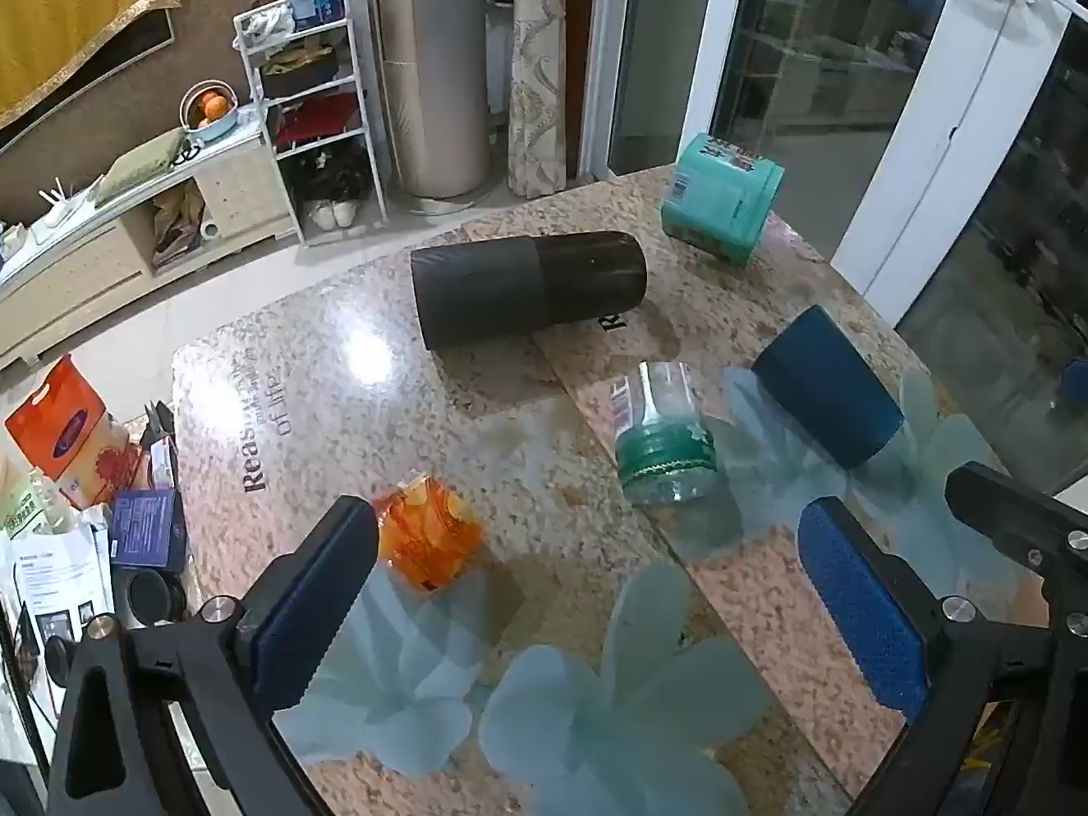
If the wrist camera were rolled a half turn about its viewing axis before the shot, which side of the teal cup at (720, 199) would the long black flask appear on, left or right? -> right
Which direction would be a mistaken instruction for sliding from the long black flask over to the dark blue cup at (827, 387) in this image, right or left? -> left
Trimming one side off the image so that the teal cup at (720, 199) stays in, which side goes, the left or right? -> left
